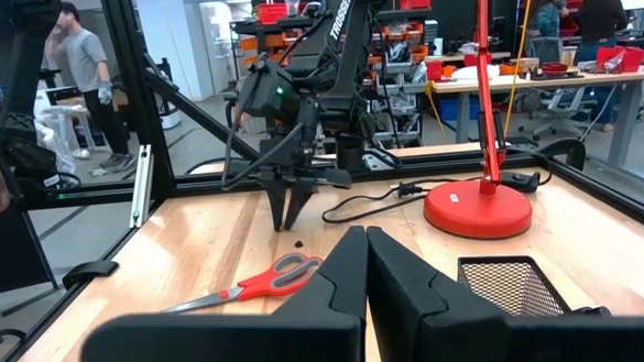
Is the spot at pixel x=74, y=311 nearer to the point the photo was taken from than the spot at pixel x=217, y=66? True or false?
true

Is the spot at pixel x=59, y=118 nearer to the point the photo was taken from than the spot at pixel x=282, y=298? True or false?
false

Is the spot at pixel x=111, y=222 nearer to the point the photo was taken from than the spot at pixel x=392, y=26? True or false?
false

